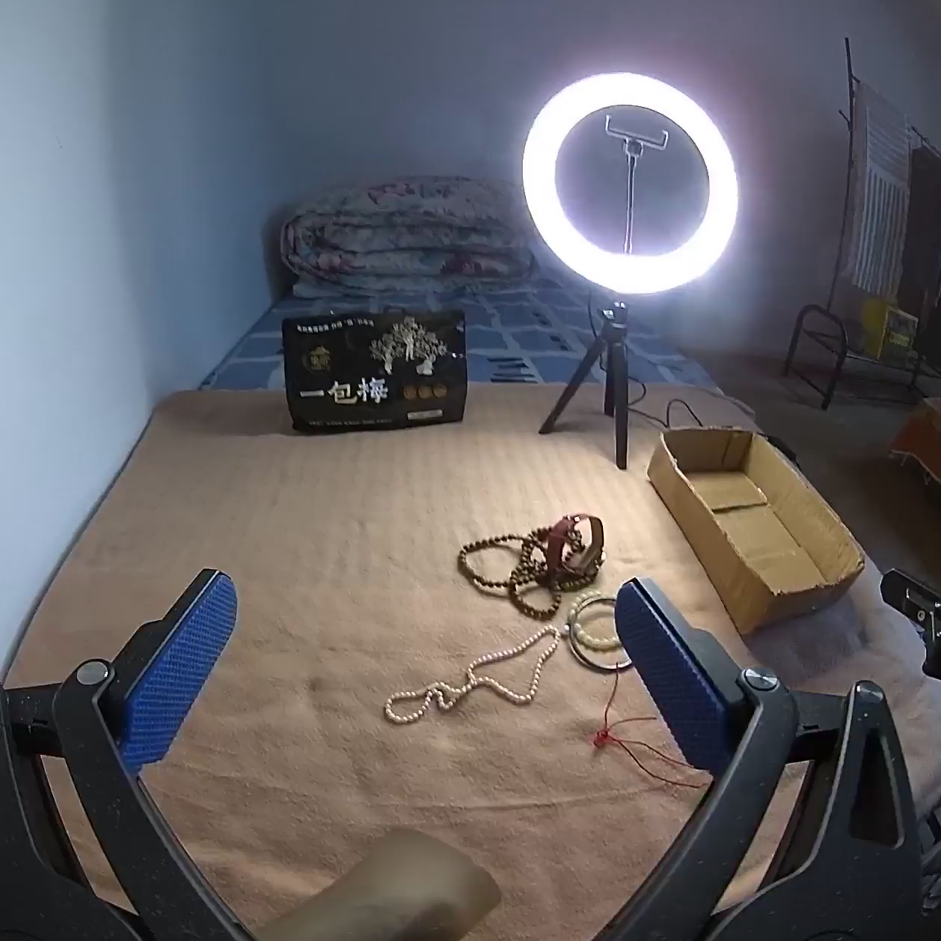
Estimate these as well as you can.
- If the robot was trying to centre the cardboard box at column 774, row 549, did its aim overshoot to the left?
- Yes.
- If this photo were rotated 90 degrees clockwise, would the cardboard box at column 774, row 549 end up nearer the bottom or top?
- Bottom.
